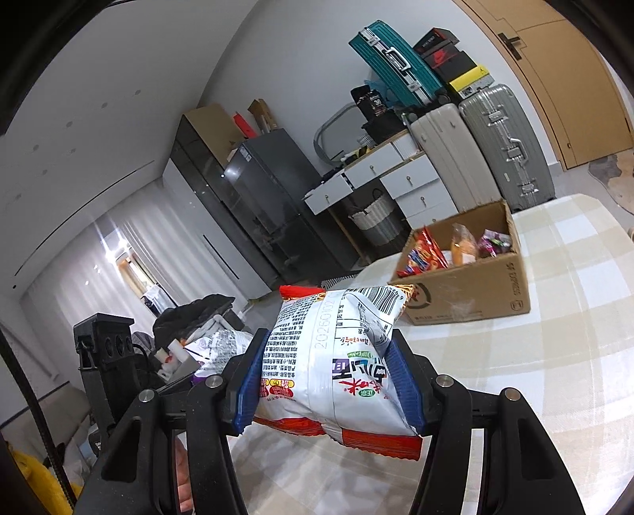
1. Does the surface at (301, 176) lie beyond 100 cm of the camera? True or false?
True
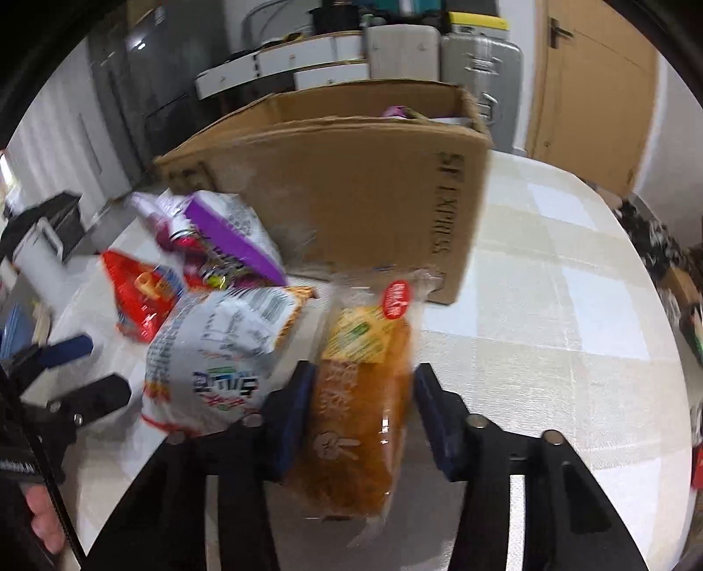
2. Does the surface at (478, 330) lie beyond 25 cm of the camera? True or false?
False
